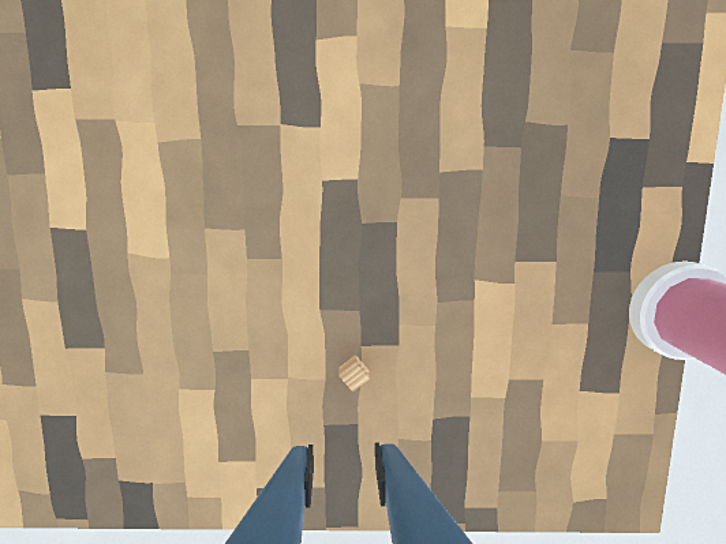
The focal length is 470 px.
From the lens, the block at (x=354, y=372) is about 0.44 meters away.
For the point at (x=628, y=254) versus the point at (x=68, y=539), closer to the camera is the point at (x=628, y=254).
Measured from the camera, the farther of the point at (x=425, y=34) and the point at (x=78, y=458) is the point at (x=78, y=458).
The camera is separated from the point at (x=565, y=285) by 0.45 meters.
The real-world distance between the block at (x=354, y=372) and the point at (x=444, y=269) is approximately 0.13 meters.
